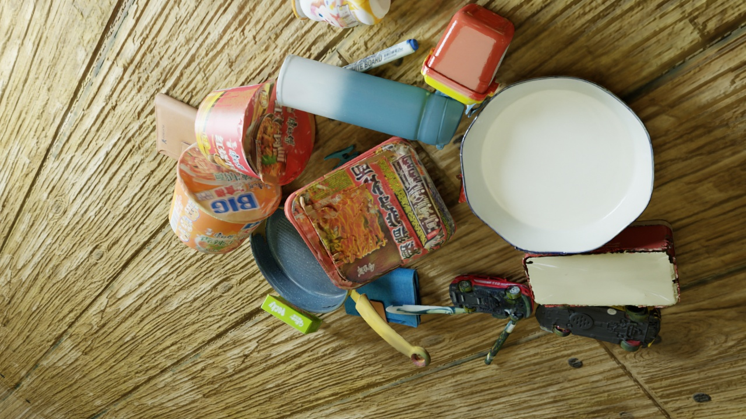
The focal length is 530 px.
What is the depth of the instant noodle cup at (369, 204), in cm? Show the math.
Edges: (310, 250), (433, 182)
Real span across the view ≈ 18.8 cm
Span in pixels = √((433 - 310)² + (250 - 182)²) = 141 px
Distance = focal length × real span / span in pixels = 530 × 18.8 / 141 = 70.7 cm
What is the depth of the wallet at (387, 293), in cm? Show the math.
Edges: (344, 302), (420, 302)
Real span across the view ≈ 12.3 cm
Span in pixels = 420 - 344 = 76 px
Distance = focal length × real span / span in pixels = 530 × 12.3 / 76 = 85.8 cm
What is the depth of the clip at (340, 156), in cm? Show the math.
Edges: (324, 160), (354, 144)
Real span across the view ≈ 4.8 cm
Span in pixels = √((354 - 324)² + (160 - 144)²) = 34 px
Distance = focal length × real span / span in pixels = 530 × 4.8 / 34 = 74.8 cm
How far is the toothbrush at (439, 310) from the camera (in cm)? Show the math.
Edges: (385, 309), (508, 313)
Real span across the view ≈ 18.6 cm
Span in pixels = √((508 - 385)² + (313 - 309)²) = 123 px
Distance = focal length × real span / span in pixels = 530 × 18.6 / 123 = 80.1 cm
